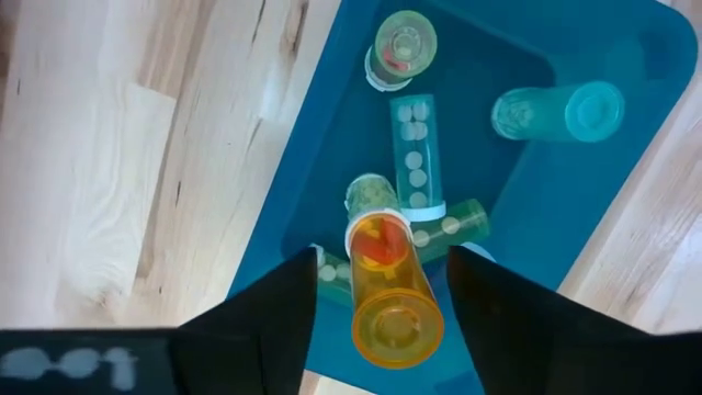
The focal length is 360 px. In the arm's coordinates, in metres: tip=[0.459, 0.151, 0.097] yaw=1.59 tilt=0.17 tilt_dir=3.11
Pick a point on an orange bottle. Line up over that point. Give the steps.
Orange bottle: at (391, 286)
Where the gripper would land: (386, 262)
Error right in the image ≈ -0.001 m
Error up in the image ≈ 0.002 m
Image right, in the arm's axes = (cos(yaw), sin(yaw)) = (cos(1.59), sin(1.59)) = (-0.019, 1.000)
Image up, in the arm's axes = (-sin(yaw), cos(yaw)) = (-1.000, -0.019)
Move = error right × image right + error up × image up = -0.001 × (-0.019, 1.000) + 0.002 × (-1.000, -0.019) = (-0.002, -0.001) m
Goal = tip + move = (0.459, 0.151) + (-0.002, -0.001) = (0.457, 0.150) m
Distance to move = √((-0.002)² + (-0.001)²) = 0.002 m
Lined up already (within 0.02 m)? 0.002 < 0.02, so yes
